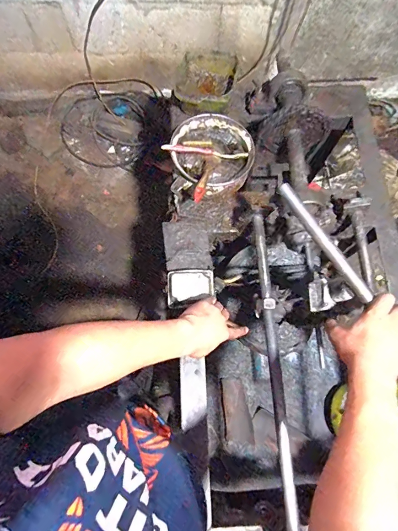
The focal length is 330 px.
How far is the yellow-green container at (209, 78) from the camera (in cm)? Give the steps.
Edges: (175, 82), (234, 82)
Physical span across the view ~ 14.0 cm
Span in the image = 234 - 175 = 59 px
Distance from the camera = focal length * physical span / span in the image = 330 * 14.0 / 59 = 78.3 cm
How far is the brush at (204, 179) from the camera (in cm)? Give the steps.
Edges: (214, 155), (193, 200)
Physical span across the view ~ 10.0 cm
Span in the image = sqrt((214 - 193)**2 + (200 - 155)**2) = 50 px
Distance from the camera = focal length * physical span / span in the image = 330 * 10.0 / 50 = 66.0 cm
